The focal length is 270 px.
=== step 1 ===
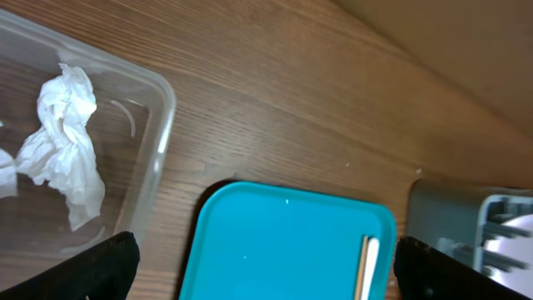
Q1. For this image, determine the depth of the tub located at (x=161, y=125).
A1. Around 19.0 cm.

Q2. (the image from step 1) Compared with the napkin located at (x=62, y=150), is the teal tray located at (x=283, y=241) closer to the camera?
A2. no

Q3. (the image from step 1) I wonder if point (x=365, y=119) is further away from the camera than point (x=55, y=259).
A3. yes

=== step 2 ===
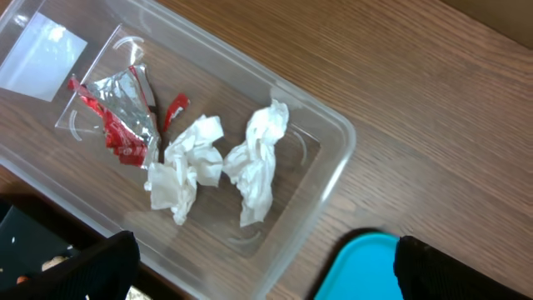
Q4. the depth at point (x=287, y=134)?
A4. Approximately 31.5 cm.

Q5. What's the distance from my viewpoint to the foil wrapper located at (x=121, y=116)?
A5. It's 31.1 cm away.

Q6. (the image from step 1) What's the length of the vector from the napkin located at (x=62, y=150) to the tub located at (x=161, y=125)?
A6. roughly 9.7 cm

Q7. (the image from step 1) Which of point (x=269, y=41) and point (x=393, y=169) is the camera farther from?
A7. The more distant is point (x=393, y=169).

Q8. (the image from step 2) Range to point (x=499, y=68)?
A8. Looks like 30.5 cm.

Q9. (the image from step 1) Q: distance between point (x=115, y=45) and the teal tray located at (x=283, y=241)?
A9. Looks like 28.7 cm.

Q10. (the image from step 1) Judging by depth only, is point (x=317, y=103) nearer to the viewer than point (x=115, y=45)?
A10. no

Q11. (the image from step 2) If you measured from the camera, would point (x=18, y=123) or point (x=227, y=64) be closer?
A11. The closer one is point (x=227, y=64).

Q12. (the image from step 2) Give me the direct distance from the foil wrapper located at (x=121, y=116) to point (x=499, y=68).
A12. About 43.6 cm apart.

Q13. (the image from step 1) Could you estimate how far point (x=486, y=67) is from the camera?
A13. Roughly 40.7 cm.

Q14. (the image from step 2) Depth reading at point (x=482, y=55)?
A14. That's 30.6 cm.

